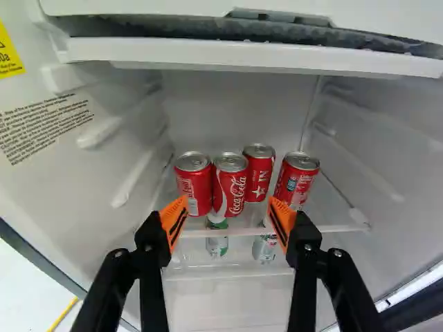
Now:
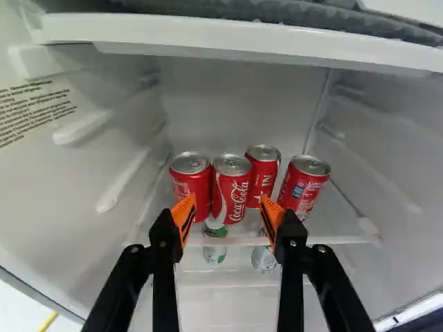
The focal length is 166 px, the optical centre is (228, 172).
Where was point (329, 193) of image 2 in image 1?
[320, 185]
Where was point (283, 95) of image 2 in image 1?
[278, 96]
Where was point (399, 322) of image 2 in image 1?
[391, 304]
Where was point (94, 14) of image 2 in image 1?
[112, 39]
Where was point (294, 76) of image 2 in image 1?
[287, 78]
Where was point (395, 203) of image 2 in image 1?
[381, 193]
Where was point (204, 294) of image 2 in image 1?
[208, 288]
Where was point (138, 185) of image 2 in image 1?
[145, 183]
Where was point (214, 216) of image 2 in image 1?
[216, 210]
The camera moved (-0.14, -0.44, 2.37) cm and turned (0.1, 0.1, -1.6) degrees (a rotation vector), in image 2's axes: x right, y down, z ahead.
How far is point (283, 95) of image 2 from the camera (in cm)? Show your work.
Same point in image 1: (278, 96)
Lens distortion: small
Corrected for the turn = (278, 96) rotated by (-0.1, -0.1, 1.6) degrees = (280, 98)
Parallax in x = 280 - 283 = -3 px, too small to triangulate
Estimated depth ≈ 38.1 cm
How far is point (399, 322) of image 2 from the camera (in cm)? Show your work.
Same point in image 1: (391, 304)
Lens distortion: too large to triangulate
Estimated depth ≈ 23.3 cm
